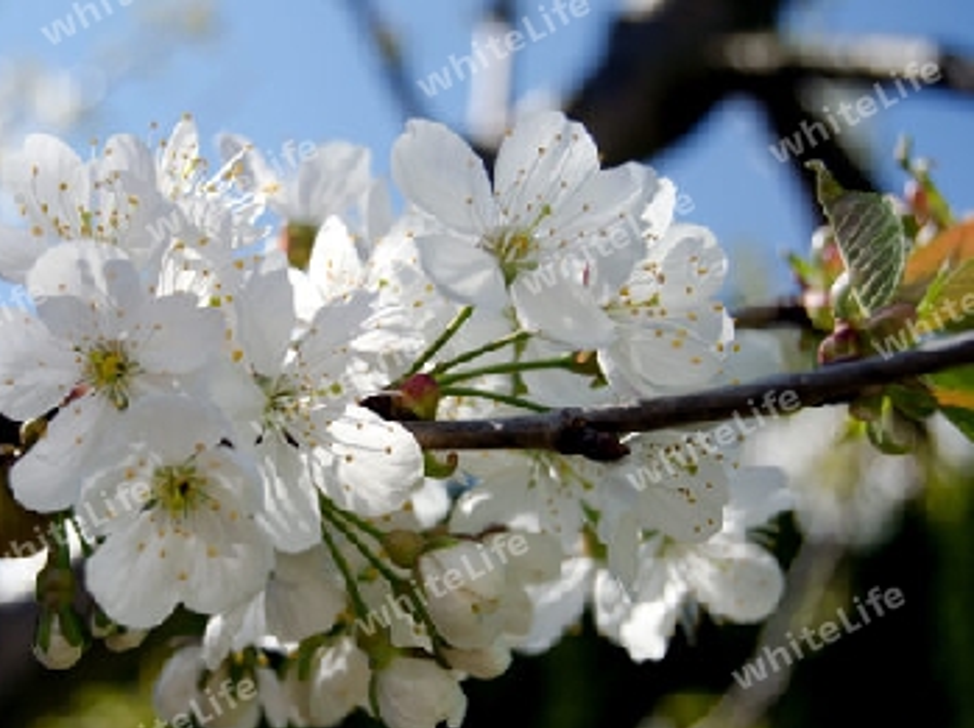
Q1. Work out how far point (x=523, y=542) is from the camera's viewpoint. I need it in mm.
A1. 230 mm

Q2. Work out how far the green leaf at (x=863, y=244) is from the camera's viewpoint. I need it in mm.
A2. 220 mm

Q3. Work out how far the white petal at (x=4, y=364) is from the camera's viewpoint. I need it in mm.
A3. 202 mm

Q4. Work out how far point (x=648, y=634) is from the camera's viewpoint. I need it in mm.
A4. 262 mm

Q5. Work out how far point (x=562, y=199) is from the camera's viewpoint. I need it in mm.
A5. 228 mm

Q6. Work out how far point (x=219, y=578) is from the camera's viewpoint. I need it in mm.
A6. 208 mm

